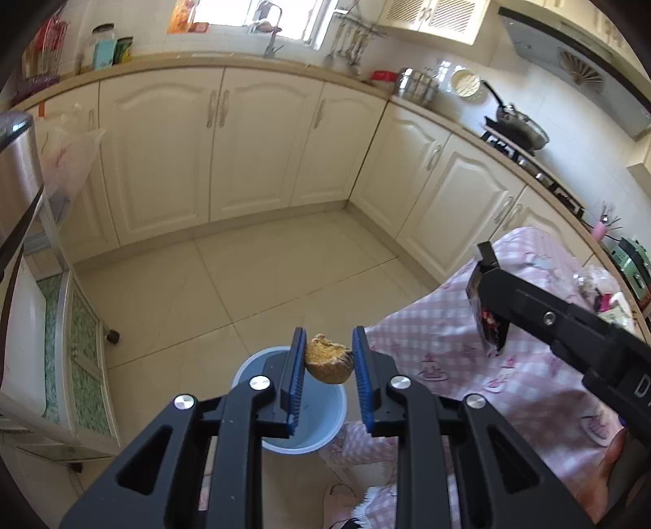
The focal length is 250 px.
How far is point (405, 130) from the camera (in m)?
1.090
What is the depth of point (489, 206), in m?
0.900
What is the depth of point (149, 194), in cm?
73.9
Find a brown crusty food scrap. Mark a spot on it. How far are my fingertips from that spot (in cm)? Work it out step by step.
Where the fingertips would meet: at (327, 337), depth ≈ 13.1 cm
Brown crusty food scrap: at (328, 358), depth ≈ 11.4 cm
Ahead = object depth − fingertip depth = 11.4 − 13.1 = -1.7 cm
Right of the fingertips ≈ 0.1 cm
Down from the fingertips ≈ 0.6 cm
Distance = √(ahead² + right² + down²) = √((-1.7)² + 0.1² + 0.6²) = 1.8 cm
